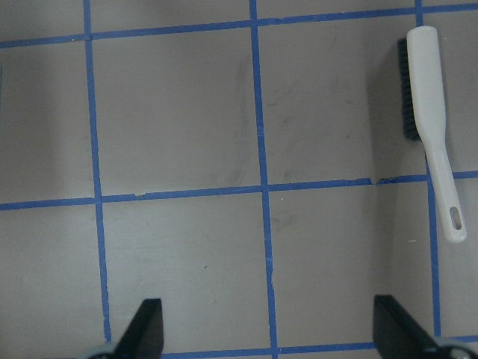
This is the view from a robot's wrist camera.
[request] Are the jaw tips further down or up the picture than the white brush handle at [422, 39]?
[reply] down
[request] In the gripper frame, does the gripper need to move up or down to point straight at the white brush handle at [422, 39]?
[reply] up
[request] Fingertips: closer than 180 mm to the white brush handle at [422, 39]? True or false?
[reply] false
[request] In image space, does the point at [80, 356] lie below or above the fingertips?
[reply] below
